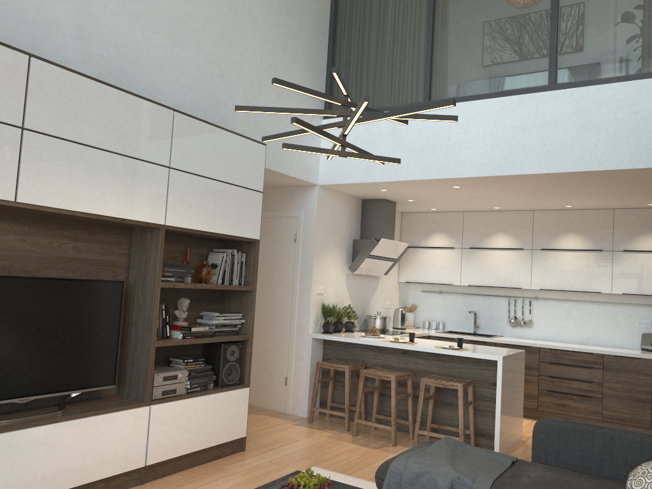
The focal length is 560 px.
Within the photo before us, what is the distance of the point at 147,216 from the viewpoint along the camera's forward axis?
3.64 metres

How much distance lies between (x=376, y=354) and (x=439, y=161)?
1993 millimetres

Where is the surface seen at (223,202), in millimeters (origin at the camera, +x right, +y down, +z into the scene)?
(-767, -313, 4236)

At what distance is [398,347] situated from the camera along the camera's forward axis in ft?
17.3

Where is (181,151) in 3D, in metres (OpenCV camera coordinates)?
(-0.99, -0.64, 3.88)

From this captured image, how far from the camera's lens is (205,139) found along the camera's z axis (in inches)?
160

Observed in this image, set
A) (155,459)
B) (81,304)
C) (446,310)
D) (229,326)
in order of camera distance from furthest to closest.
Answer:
(446,310) → (229,326) → (155,459) → (81,304)

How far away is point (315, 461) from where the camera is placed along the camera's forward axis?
4.36m

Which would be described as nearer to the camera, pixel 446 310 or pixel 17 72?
pixel 17 72

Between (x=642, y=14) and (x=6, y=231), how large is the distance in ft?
15.9

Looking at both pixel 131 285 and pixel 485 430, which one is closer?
pixel 131 285

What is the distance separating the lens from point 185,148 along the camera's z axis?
3.91m

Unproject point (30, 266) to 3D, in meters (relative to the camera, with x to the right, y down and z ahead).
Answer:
(-1.75, 0.13, 3.33)

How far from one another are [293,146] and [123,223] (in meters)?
1.48

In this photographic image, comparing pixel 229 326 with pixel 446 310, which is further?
pixel 446 310

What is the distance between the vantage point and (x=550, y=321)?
6.84m

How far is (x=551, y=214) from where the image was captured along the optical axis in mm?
6640

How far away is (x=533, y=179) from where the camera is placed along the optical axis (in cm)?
501

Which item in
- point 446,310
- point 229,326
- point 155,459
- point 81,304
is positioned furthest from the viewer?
point 446,310

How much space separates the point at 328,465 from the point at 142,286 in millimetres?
1931

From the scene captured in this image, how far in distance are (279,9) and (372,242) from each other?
258cm

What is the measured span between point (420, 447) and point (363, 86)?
12.2 feet

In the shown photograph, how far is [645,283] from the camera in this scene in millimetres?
6062
